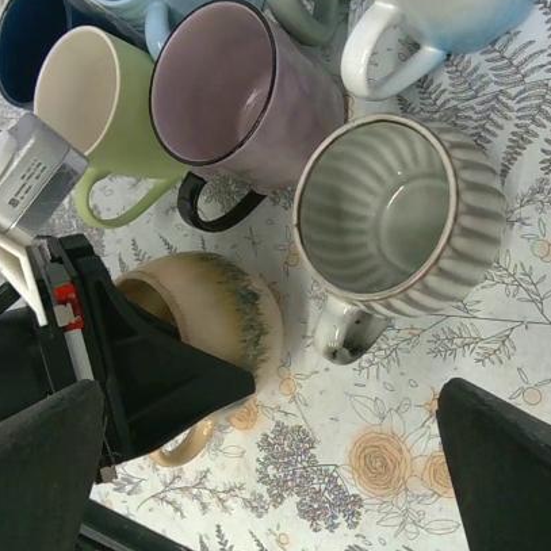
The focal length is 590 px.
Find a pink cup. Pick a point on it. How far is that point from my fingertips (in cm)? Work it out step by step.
Where the fingertips would meet: pixel (270, 393), depth ≈ 14.9 cm
Pink cup: pixel (245, 100), depth ≈ 40.0 cm
Ahead = object depth - fingertip depth = 40.0 - 14.9 = 25.1 cm
Right of the fingertips ≈ -1.8 cm
Down from the fingertips ≈ -16.9 cm
Distance = sqrt(ahead^2 + right^2 + down^2) = sqrt(25.1^2 + (-1.8)^2 + (-16.9)^2) = 30.3 cm
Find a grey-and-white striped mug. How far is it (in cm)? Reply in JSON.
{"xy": [401, 205], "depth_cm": 34.0}
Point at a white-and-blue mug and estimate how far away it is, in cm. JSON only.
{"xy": [452, 19], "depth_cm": 27.8}
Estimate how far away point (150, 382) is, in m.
0.285
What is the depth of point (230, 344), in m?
0.321
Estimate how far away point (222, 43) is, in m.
0.345
